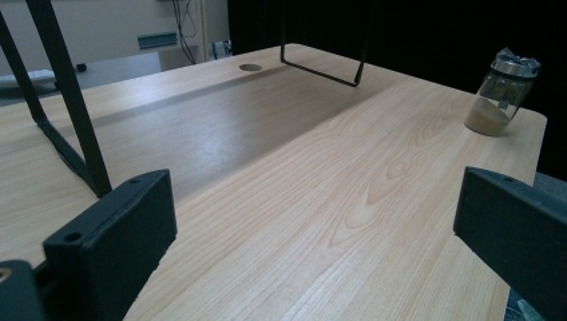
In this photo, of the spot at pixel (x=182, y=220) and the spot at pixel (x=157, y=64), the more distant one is the spot at pixel (x=157, y=64).
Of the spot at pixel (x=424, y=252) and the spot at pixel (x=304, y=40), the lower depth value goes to the spot at pixel (x=424, y=252).
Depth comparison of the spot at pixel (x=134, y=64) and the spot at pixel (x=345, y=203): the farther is the spot at pixel (x=134, y=64).
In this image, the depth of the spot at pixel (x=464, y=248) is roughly 30.5 cm.
